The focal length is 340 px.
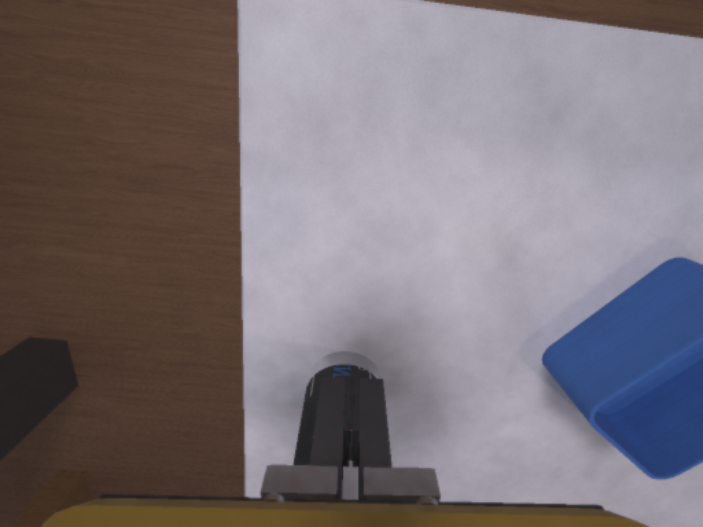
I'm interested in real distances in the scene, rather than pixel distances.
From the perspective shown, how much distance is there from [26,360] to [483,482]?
149.7 cm

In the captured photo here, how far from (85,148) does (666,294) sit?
1325 millimetres

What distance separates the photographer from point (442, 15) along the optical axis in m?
0.177

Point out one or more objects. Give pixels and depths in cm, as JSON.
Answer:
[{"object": "bin", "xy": [633, 353], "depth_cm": 20.7}]

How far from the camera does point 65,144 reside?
100.6 cm

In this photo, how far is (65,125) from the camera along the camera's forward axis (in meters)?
0.986

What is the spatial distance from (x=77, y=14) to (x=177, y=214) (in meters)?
0.558

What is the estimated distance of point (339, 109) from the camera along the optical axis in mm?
194

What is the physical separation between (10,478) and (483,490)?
2.252 m

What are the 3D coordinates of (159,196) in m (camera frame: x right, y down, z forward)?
(-0.604, -0.210, 1.065)

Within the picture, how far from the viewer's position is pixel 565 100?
192mm

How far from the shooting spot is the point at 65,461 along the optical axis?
4.994 feet

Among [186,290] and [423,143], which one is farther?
[186,290]

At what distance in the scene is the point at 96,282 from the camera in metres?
1.179

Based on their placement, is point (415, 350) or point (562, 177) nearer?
point (562, 177)

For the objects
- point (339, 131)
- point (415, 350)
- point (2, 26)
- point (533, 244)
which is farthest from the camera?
point (2, 26)

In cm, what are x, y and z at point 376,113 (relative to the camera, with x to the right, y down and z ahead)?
(1.5, -8.7, 19.5)

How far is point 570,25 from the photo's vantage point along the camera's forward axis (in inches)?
7.03
